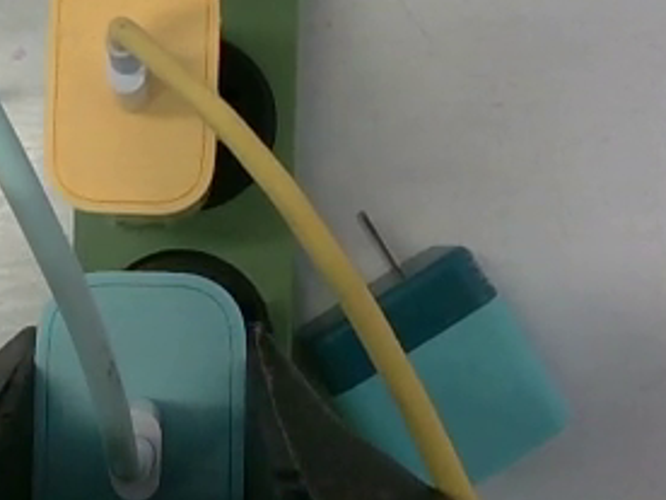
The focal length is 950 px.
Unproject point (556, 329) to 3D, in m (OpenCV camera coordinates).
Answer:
(0.051, 0.019, 0.234)

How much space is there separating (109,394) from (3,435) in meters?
0.015

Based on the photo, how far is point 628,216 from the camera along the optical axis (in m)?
0.237

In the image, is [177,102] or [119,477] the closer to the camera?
[119,477]

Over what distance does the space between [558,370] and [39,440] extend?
142 millimetres

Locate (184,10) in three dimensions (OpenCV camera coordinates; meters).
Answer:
(-0.024, -0.038, 0.149)

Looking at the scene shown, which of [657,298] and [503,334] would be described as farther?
[657,298]

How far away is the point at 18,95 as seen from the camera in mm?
215

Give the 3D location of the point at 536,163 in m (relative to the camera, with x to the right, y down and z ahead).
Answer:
(0.047, -0.021, 0.234)

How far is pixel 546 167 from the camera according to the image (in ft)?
0.767

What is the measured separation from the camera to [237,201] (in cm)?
19.6

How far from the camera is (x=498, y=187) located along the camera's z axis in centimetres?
23.2

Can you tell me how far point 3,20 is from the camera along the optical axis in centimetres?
21.5

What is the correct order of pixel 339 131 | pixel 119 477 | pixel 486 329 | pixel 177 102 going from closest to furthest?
pixel 119 477, pixel 177 102, pixel 486 329, pixel 339 131

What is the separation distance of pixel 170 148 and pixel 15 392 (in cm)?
4.9

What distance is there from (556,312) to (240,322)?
0.122 m

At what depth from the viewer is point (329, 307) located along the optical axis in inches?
8.78

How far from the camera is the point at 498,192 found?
23.2cm

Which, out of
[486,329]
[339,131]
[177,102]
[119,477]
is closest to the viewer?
[119,477]

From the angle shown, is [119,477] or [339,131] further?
[339,131]

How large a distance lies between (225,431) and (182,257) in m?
0.069

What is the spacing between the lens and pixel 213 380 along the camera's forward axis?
5.05 inches

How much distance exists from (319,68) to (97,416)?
0.417 feet
